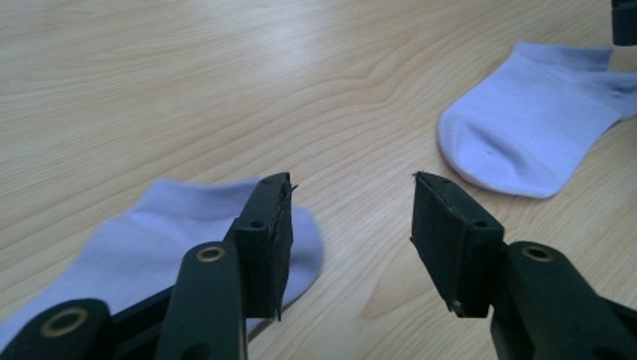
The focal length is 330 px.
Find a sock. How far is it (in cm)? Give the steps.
Location: (520, 129)
Opposite edges: (495, 72), (581, 157)
Size in pixels = √((581 − 495)² + (157 − 72)²) = 121 px
Actual size ≈ 8.1 cm
Distance from the camera = focal length × actual size / size in pixels = 330 × 8.1 / 121 = 22.1 cm
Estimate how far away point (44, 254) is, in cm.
14.9
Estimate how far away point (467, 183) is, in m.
0.188
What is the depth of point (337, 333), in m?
0.142
